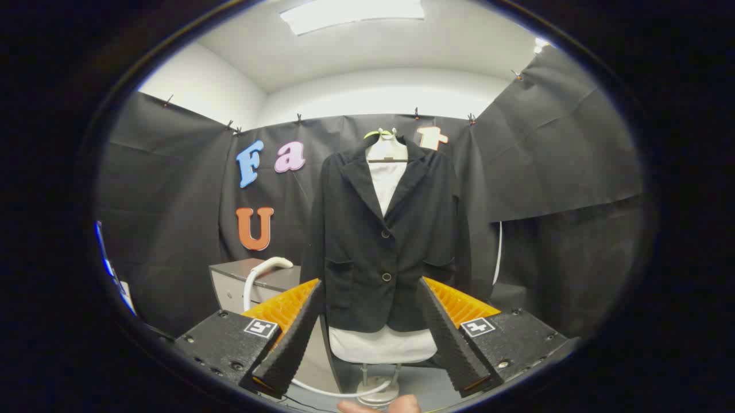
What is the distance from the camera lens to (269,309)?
0.273ft

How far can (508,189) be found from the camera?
28.88 inches

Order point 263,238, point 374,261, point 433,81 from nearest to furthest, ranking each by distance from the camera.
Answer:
point 374,261
point 263,238
point 433,81

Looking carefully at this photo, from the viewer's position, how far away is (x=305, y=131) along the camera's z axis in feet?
3.392

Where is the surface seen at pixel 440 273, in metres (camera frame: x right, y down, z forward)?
(0.181, 0.200, 0.442)

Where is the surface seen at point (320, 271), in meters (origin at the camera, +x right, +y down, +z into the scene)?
(-0.155, 0.212, 0.506)

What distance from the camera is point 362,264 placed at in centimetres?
46.5

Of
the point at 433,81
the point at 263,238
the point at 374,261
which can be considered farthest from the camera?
the point at 433,81

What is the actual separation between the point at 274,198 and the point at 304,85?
1.570 metres

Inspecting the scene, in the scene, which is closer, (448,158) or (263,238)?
(448,158)

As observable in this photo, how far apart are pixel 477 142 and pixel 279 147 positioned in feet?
4.223

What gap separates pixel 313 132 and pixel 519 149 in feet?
3.818

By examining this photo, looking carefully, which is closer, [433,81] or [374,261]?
[374,261]

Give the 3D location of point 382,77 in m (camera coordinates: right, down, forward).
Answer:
(0.099, -1.515, 1.385)

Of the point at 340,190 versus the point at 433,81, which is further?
the point at 433,81

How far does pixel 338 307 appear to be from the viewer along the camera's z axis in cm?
46.8

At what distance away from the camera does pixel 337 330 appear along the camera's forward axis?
0.448 metres

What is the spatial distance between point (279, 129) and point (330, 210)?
0.989m

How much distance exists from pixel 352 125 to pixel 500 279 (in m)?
1.434

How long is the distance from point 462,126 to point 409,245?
3.653 ft

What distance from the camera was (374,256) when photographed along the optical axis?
46.3cm

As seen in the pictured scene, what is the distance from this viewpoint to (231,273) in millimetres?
467

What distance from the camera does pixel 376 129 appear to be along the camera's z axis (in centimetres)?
104.2
